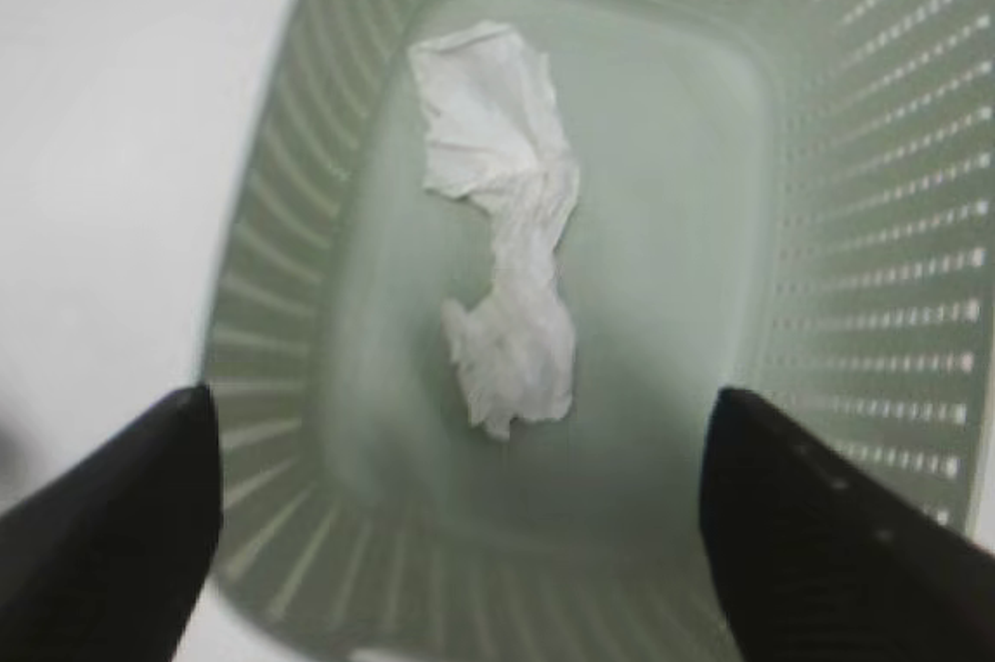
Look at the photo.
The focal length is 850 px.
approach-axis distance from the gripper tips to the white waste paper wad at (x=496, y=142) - 14.9 cm
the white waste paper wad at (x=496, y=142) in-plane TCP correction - 1.4 cm to the right, 0.3 cm up
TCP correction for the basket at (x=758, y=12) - 9.4 cm to the right, 3.8 cm up
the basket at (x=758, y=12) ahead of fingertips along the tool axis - 16.9 cm
